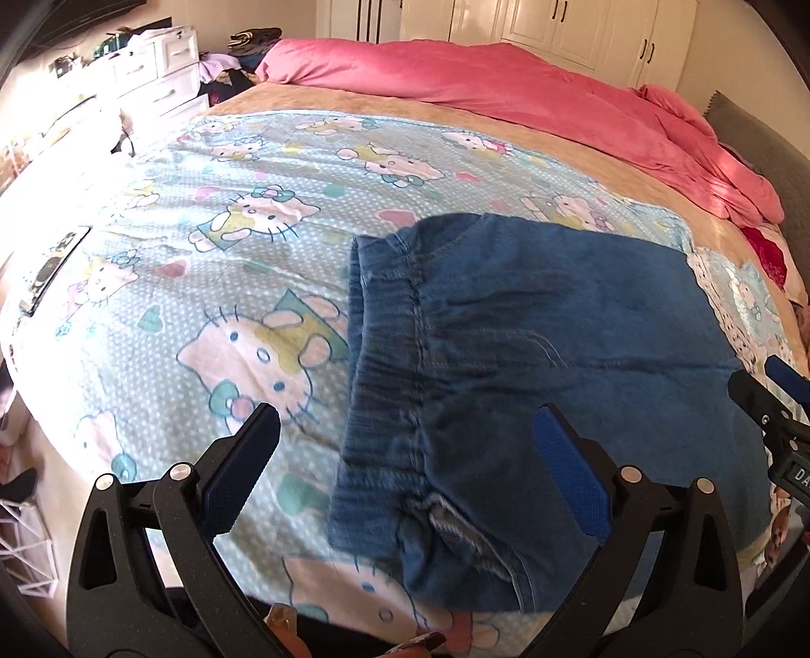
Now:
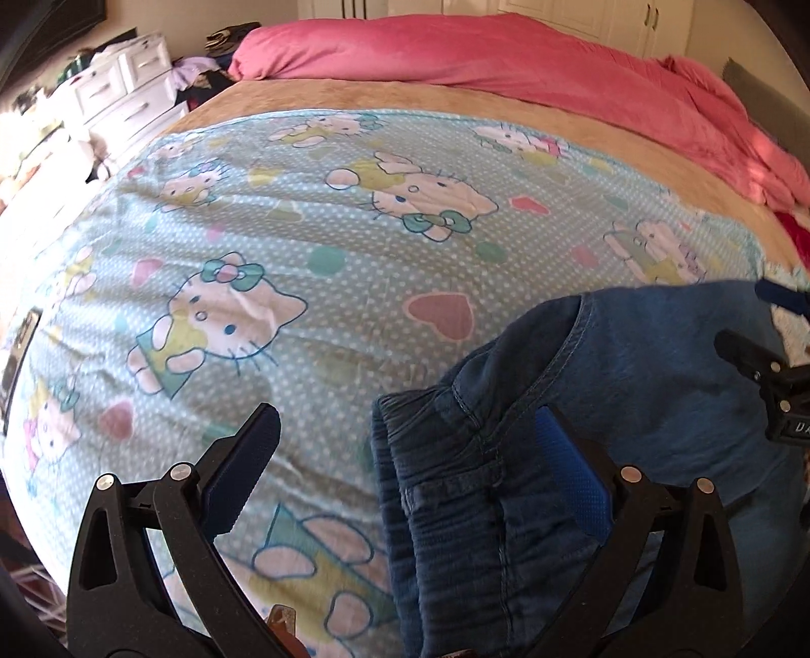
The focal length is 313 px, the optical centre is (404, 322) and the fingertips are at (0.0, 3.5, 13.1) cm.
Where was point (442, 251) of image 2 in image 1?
[403, 192]
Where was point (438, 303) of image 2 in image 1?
[396, 214]
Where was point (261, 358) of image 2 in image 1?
[289, 233]
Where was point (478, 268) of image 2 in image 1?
[423, 201]
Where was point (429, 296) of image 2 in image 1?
[391, 210]
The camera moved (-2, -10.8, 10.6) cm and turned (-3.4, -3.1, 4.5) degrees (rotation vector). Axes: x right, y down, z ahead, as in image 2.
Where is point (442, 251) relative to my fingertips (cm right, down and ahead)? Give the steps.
Same point in image 1: (403, 192)
Lens distortion: too large to triangulate
Estimated depth ≈ 19.0 cm
Right of the camera = (x - centre x) · depth / focal length = (442 - 404) · 19.0 / 313 = 2.3 cm
Down from the camera = (y - centre y) · depth / focal length = (251 - 322) · 19.0 / 313 = -4.3 cm
Offset = (right, down, depth) - fingertips = (2.3, -4.3, 19.0) - (0.0, 3.5, 13.1) = (2.3, -7.8, 5.9) cm
Would closing now pinch that exact spot? no
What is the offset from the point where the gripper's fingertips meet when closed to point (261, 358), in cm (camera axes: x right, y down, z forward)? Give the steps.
Same point in image 1: (289, 233)
Lens distortion: too large to triangulate
Estimated depth ≈ 15.1 cm
Right of the camera ≈ -7.5 cm
Down from the camera ≈ 1.8 cm
Offset = (right, down, depth) - fingertips = (-7.5, 1.8, 15.1) - (0.0, 3.5, 13.1) = (-7.5, -1.7, 2.0) cm
Would closing now pinch that exact spot? no
